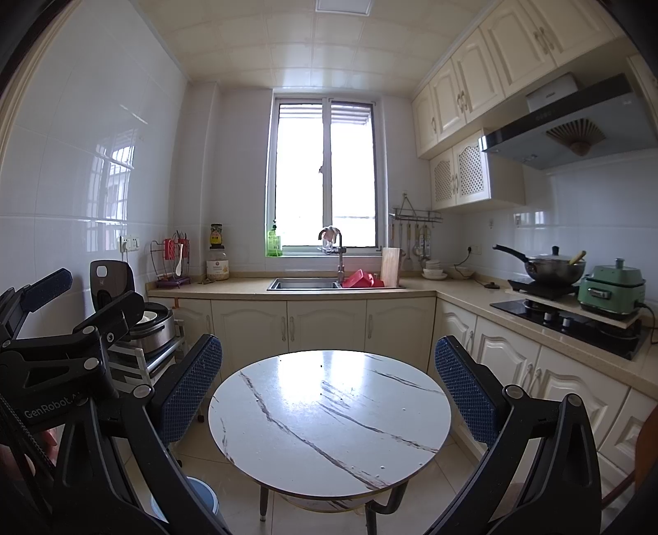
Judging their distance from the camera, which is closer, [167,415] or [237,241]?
[167,415]

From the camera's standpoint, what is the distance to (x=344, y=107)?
1.821 metres

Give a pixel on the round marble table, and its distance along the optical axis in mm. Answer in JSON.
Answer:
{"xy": [329, 416], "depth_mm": 448}

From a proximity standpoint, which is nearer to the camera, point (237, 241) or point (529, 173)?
point (529, 173)

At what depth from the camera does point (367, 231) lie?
74.14 inches

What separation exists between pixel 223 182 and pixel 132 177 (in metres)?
0.708

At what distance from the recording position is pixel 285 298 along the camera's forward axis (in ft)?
4.014

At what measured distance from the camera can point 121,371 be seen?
2.322 feet

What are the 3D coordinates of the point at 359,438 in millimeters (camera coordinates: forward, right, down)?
(377, 62, 309)

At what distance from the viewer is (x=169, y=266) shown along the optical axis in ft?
4.276

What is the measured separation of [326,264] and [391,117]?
1.284 m

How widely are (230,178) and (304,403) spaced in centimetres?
160.2

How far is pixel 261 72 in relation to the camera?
4.792ft

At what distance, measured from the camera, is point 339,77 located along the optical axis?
1.566 meters

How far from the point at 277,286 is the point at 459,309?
0.973 metres

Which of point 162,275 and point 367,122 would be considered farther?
point 367,122

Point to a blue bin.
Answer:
[206,495]

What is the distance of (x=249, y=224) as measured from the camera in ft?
5.528

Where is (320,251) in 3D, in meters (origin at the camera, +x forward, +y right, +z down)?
(1.820, -0.032, -0.106)
